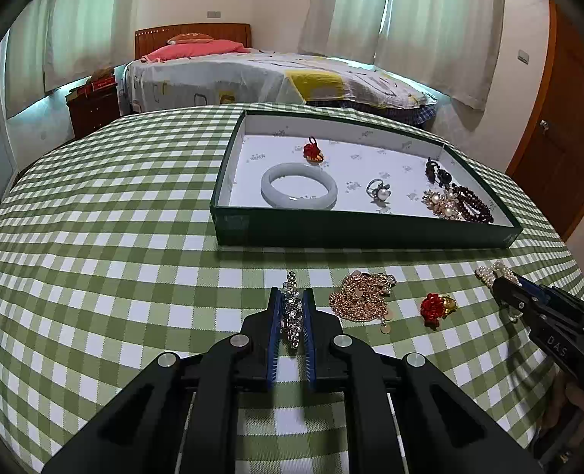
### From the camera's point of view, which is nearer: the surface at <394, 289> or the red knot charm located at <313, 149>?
Going with the surface at <394, 289>.

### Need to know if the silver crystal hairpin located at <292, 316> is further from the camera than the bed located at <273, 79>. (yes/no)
No

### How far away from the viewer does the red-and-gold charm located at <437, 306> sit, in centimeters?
13cm, roughly.

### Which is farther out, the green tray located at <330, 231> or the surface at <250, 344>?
The green tray located at <330, 231> is deeper.

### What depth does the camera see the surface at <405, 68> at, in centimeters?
Depth: 123cm.

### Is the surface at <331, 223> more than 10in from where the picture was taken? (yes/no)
No

